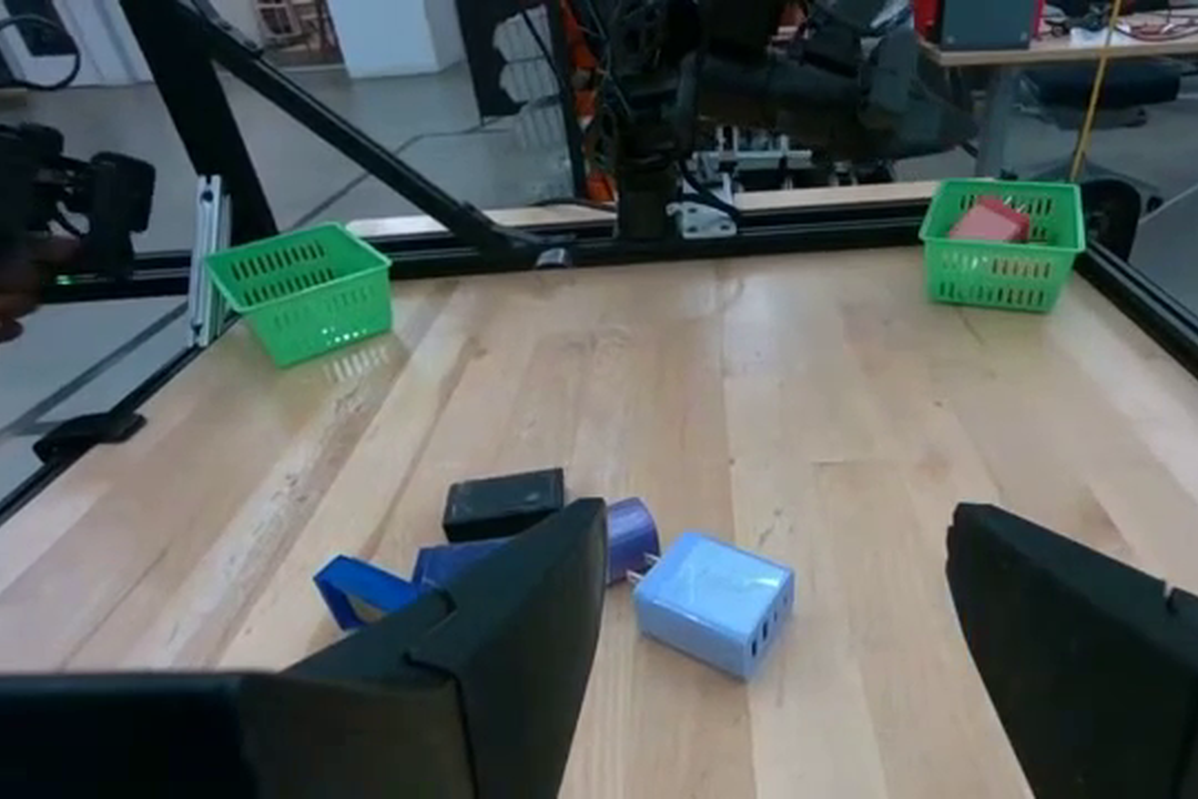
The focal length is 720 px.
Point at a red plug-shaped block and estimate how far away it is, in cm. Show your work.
Pixel: (995, 223)
Edge pixels: (961, 219), (1028, 219)
Apparent size = 1028 - 961 = 67 px
True size ≈ 5.1 cm
Depth = focal length × true size / apparent size = 720 × 5.1 / 67 = 54.8 cm
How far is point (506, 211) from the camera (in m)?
0.776
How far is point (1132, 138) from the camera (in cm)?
355.8
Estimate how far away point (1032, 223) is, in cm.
60.1
